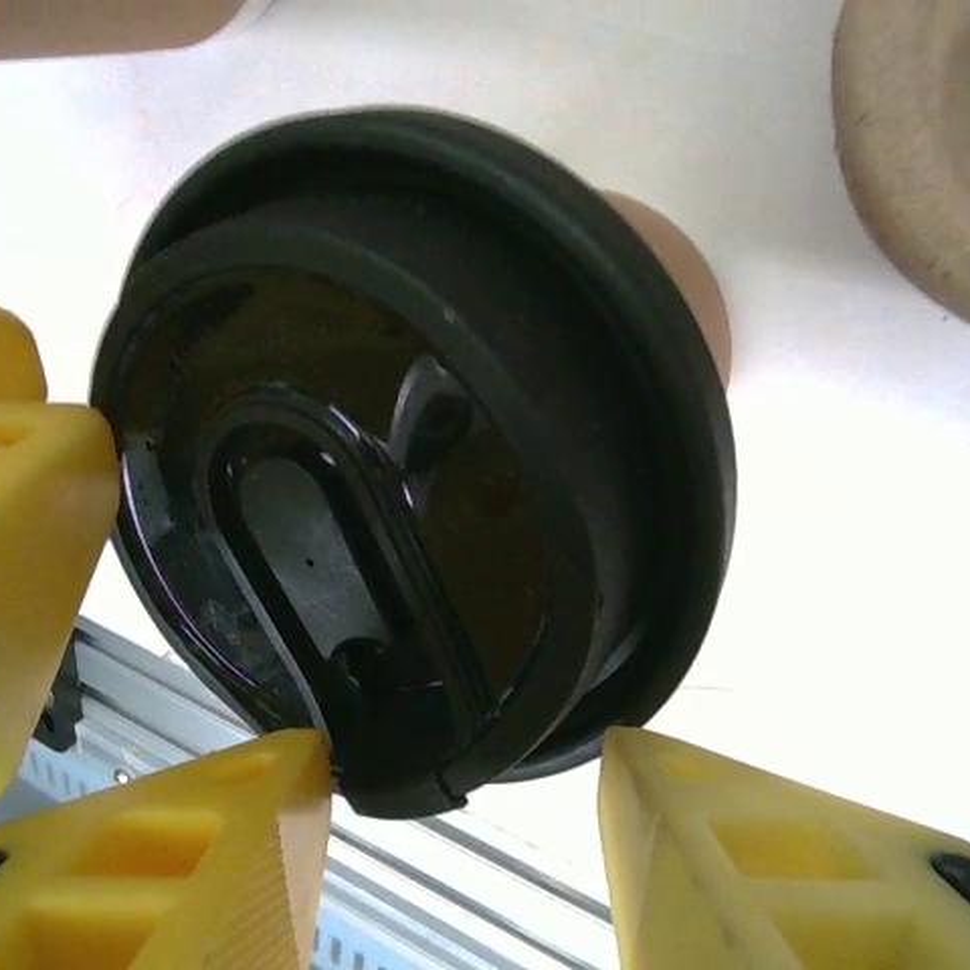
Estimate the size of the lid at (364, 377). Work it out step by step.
Physical size ≈ 7.7 cm
Edges: (216, 155), (601, 732)
Size in pixels = sqrt((601 - 216)^2 + (732 - 155)^2) = 694 px
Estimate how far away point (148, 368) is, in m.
0.088
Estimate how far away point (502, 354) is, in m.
0.067
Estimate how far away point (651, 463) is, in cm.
7.6
